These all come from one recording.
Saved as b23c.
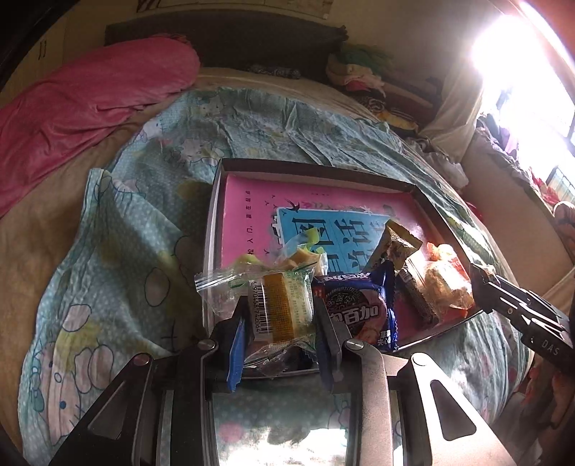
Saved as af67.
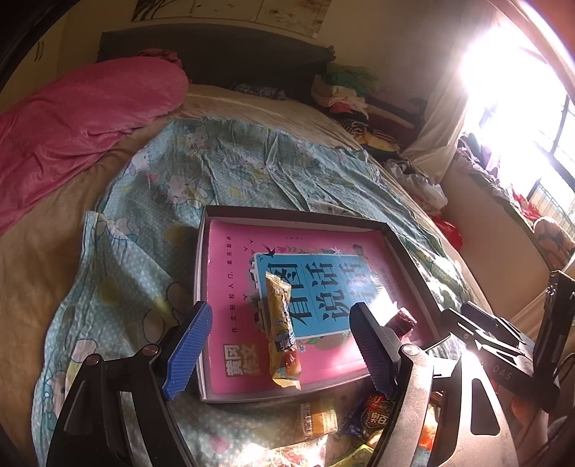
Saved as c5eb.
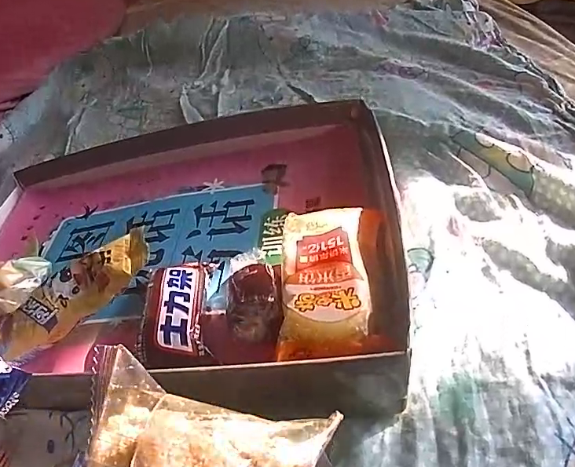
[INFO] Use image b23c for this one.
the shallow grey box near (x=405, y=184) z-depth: 0.307m
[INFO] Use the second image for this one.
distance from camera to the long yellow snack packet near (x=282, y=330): 0.184m
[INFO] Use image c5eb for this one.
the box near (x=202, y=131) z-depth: 0.362m
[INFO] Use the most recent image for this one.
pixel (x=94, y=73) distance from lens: 0.660m
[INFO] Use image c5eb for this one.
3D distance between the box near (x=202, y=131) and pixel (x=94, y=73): 0.406m
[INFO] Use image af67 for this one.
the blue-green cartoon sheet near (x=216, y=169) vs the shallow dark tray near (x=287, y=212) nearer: the shallow dark tray
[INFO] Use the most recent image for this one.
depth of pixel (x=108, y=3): 1.025m
